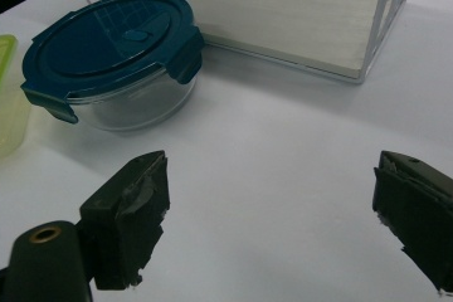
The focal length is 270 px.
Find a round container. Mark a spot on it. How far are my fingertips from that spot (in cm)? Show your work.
Where the fingertips would meet: at (269, 166), depth: about 11.2 cm
Round container: at (113, 57), depth: about 20.8 cm
Forward = object depth - fingertip depth = 20.8 - 11.2 = 9.6 cm
Right of the fingertips: about -11.1 cm
Down from the fingertips: about -7.8 cm
Distance = sqrt(forward^2 + right^2 + down^2) = sqrt(9.6^2 + (-11.1)^2 + (-7.8)^2) = 16.6 cm
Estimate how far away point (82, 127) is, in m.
0.27
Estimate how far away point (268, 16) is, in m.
0.32
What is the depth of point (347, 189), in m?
0.20
